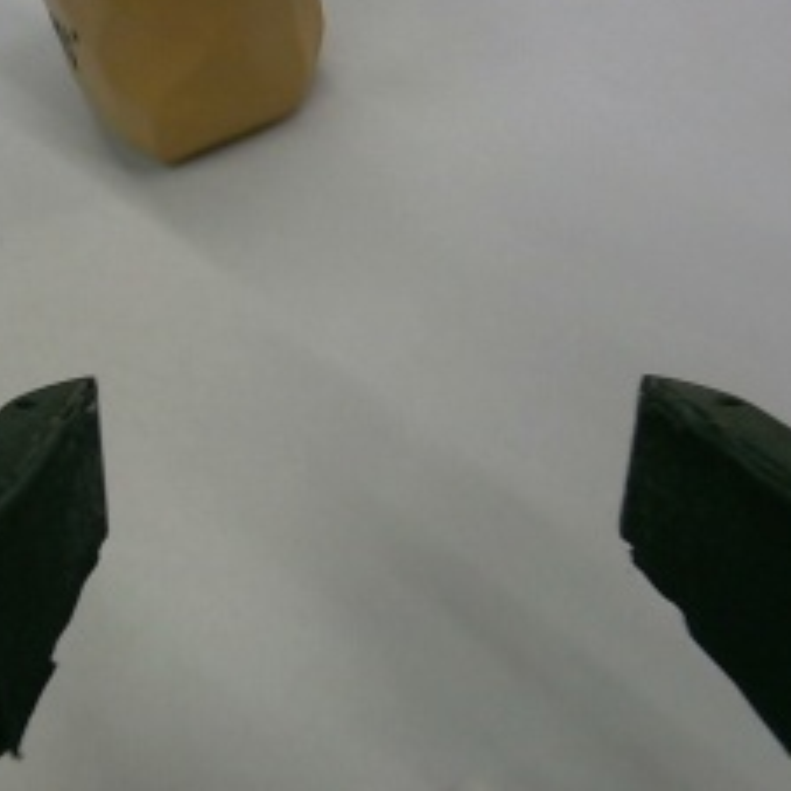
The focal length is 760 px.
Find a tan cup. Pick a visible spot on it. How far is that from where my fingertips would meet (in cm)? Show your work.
Where the fingertips would meet: at (356, 414), depth ≈ 11.2 cm
Tan cup: at (187, 26), depth ≈ 17.7 cm
Ahead = object depth - fingertip depth = 17.7 - 11.2 = 6.5 cm
Right of the fingertips ≈ -3.4 cm
Down from the fingertips ≈ -8.7 cm
Total distance = √(ahead² + right² + down²) = √(6.5² + (-3.4)² + (-8.7)²) = 11.4 cm
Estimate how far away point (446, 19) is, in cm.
24.0
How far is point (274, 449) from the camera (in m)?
0.172
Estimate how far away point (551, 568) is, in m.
0.154
